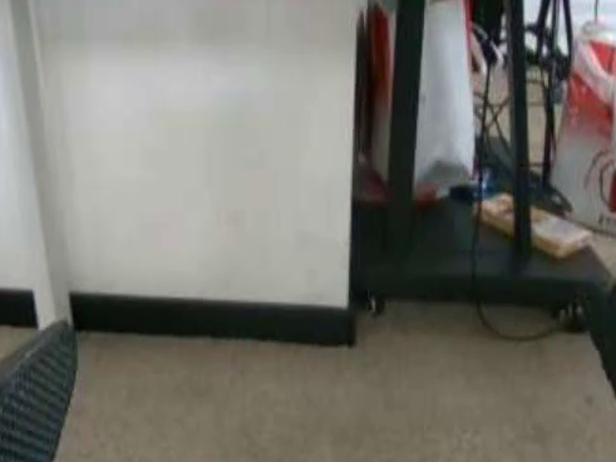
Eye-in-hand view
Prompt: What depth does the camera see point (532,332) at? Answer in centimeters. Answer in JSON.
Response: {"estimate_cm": 99.8}

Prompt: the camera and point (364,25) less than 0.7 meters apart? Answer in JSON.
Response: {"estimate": false}

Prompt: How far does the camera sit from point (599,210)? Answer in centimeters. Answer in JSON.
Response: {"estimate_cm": 131.8}

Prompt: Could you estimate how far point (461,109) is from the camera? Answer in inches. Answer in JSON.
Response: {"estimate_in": 42.7}

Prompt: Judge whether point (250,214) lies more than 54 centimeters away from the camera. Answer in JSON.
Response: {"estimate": true}

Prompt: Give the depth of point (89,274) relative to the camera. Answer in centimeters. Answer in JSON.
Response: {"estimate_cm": 92.8}

